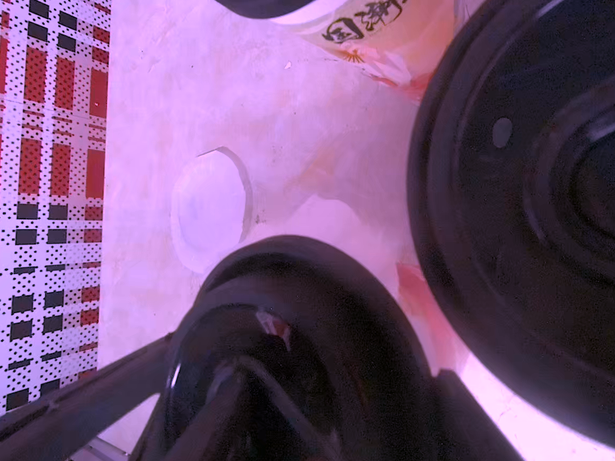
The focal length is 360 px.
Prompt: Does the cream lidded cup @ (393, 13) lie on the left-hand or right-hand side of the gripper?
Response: right

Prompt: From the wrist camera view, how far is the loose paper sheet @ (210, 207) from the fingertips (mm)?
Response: about 302 millimeters

